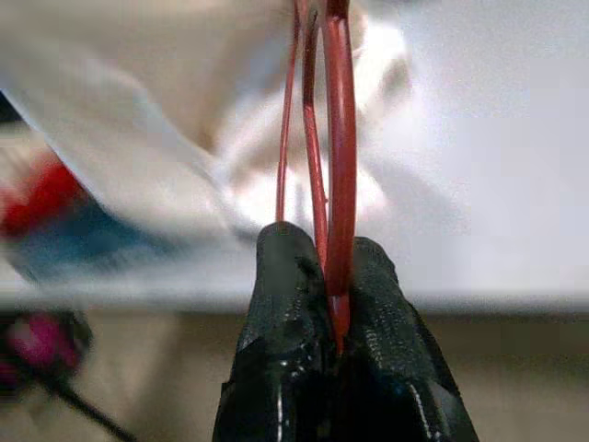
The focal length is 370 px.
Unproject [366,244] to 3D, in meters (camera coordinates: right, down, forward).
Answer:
(0.016, 0.006, 0.083)

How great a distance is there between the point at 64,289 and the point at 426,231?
0.936 ft

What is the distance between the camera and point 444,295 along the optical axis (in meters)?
0.199

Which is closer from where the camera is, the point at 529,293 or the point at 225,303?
the point at 529,293

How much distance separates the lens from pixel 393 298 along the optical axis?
6.7 centimetres

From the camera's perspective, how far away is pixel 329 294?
6.9 cm

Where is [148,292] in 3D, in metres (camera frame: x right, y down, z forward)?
(-0.108, 0.055, 0.277)

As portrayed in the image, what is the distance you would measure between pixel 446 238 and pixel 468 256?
0.019m

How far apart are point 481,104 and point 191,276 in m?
0.289

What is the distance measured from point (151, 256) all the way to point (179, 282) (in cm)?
4.1

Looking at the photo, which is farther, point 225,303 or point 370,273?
point 225,303

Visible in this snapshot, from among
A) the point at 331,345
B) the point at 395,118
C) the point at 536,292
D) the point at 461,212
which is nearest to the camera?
the point at 331,345

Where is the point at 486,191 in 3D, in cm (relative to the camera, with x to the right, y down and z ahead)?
(12.8, -1.8, 24.5)

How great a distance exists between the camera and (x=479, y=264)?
206 millimetres

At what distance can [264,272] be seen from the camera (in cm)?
7.0

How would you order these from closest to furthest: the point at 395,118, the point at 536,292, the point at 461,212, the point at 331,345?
the point at 331,345 < the point at 536,292 < the point at 461,212 < the point at 395,118

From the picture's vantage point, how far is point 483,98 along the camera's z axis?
33.7 cm

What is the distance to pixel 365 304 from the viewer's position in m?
0.064

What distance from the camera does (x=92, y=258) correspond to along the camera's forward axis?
31.2 cm

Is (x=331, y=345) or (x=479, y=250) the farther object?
(x=479, y=250)

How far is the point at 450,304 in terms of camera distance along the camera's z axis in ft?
0.636

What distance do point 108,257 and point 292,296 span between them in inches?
11.35

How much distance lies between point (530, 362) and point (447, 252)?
83.6 centimetres
